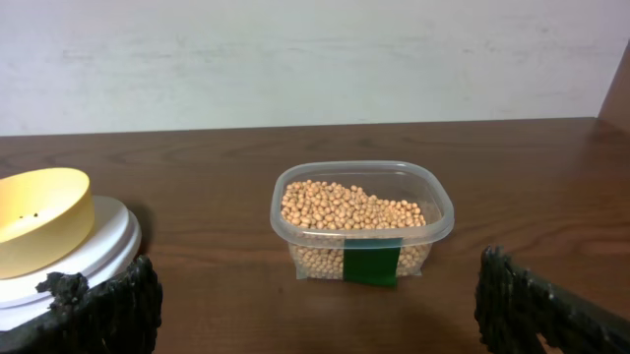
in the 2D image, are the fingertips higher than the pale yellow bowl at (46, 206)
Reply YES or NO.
NO
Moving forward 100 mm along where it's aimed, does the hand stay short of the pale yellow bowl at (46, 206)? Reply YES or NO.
YES
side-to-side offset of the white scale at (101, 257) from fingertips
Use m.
left by 0.189 m
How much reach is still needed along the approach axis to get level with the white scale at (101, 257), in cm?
15.4 cm
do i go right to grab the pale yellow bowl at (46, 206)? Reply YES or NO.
NO
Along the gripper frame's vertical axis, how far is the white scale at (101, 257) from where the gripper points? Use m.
down by 0.113 m
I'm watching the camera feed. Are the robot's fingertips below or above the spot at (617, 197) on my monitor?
below
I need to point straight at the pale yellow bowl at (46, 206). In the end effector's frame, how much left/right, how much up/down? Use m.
left by 0.271 m / down by 0.091 m
